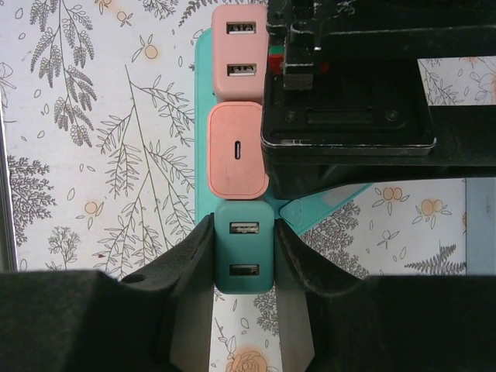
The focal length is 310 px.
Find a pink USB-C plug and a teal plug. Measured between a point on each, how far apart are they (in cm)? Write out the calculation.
Pink USB-C plug: pixel (238, 152), depth ≈ 13.2 cm
Teal plug: pixel (244, 248), depth ≈ 12.6 cm
Gap in the image plane ≈ 4.0 cm
Depth gap = 13.2 − 12.6 = 0.6 cm
Total distance = √(gap in the image plane² + depth gap²) = √(4.0² + 0.6²) = 4.0 cm
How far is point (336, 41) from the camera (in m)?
0.086
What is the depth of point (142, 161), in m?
0.197
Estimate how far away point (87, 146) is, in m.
0.190
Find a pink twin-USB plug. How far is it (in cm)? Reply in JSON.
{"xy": [239, 39], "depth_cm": 13.1}
